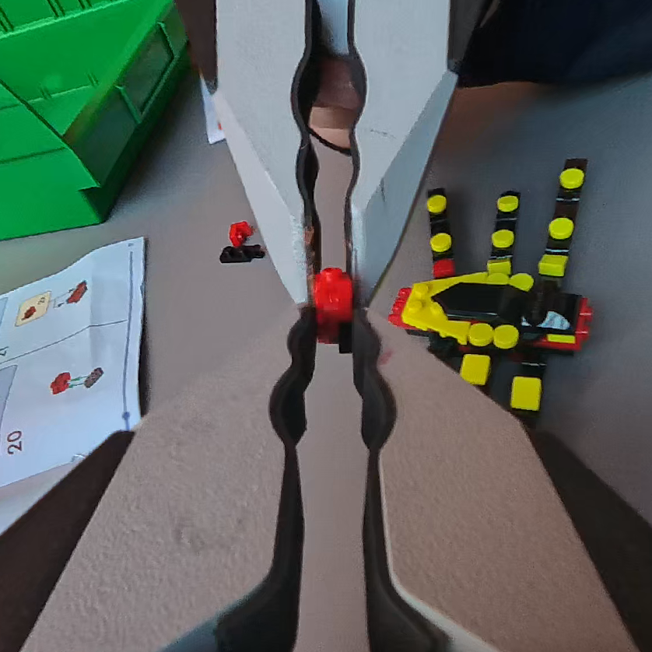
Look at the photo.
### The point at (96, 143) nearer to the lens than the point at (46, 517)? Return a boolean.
False

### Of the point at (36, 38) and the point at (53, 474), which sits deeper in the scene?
The point at (36, 38).

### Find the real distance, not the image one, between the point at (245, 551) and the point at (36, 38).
52.0cm.

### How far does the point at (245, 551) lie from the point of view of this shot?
7.4cm.

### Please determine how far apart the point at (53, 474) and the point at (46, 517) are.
17.2cm.

